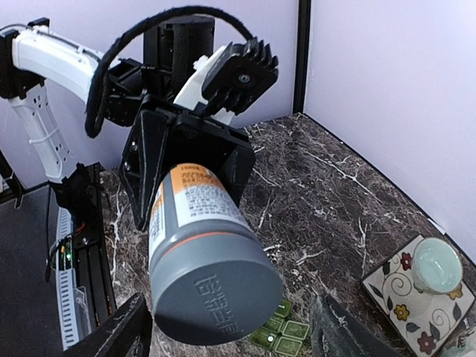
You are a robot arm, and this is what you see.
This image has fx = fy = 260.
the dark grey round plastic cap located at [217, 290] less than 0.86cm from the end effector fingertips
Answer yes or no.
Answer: No.
